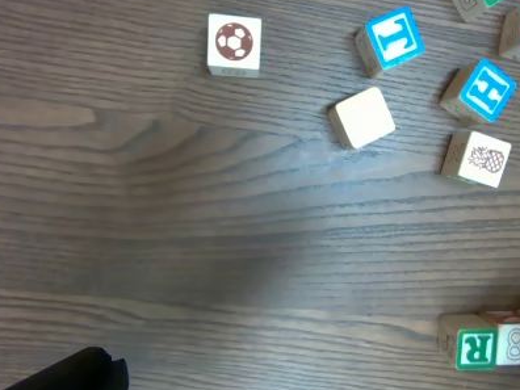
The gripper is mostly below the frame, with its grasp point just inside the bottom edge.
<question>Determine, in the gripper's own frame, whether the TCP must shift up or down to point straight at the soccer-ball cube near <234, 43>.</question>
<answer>Up.</answer>
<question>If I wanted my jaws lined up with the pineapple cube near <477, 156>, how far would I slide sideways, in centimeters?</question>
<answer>10.2cm right.</answer>
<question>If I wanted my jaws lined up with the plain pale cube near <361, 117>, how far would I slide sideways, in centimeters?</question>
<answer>2.5cm right.</answer>
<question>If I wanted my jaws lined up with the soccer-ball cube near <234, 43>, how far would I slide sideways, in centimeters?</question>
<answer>5.1cm left.</answer>
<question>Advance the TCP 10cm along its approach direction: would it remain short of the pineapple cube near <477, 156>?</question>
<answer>Yes.</answer>
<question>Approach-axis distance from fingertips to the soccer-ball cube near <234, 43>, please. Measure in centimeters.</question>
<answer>19.8cm.</answer>
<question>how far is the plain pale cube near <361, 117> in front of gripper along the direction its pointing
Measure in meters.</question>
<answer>0.195m.</answer>
